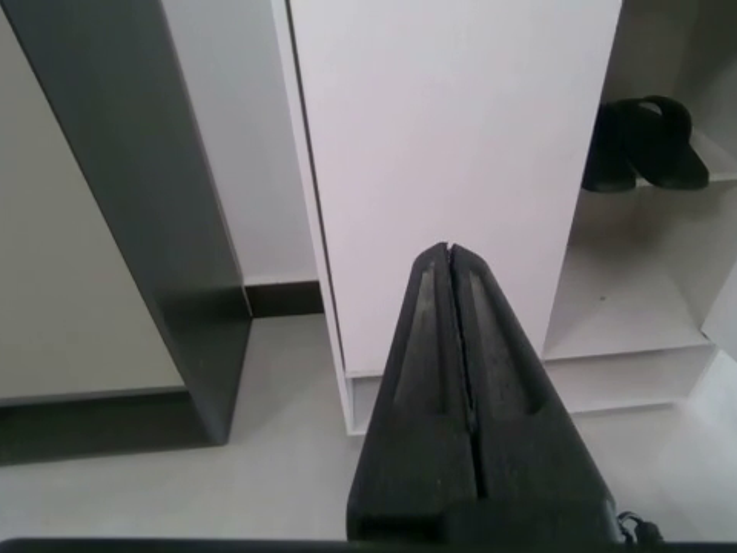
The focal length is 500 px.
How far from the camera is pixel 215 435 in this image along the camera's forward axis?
0.730m

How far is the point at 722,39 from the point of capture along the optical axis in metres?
0.592

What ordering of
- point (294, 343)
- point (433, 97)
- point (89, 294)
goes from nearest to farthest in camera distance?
1. point (433, 97)
2. point (89, 294)
3. point (294, 343)

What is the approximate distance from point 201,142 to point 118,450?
45.6 cm

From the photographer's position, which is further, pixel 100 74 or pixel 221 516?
pixel 221 516

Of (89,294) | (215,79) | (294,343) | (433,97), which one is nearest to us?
(433,97)

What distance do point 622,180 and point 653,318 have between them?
10.05 inches

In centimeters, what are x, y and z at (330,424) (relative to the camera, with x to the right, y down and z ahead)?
(-5.6, 22.5, 77.8)

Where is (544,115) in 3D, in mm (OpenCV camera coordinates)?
(151, -138, 427)

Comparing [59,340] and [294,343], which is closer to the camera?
[59,340]

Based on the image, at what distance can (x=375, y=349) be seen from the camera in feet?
2.016

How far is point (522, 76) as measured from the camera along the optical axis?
1.324ft

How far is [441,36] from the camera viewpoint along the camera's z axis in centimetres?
38.3

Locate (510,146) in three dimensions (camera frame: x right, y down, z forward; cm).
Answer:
(12.7, -11.6, 44.5)

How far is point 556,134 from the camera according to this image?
0.438m

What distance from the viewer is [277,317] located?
0.950m

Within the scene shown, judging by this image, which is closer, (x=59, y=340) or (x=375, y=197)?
(x=375, y=197)

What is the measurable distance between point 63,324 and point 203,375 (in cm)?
17.8

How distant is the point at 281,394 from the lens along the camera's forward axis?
830 mm

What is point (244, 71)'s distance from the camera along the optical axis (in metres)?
0.680

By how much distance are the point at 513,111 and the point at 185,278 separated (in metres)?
0.440

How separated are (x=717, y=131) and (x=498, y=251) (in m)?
0.356

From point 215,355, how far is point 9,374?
0.234 metres
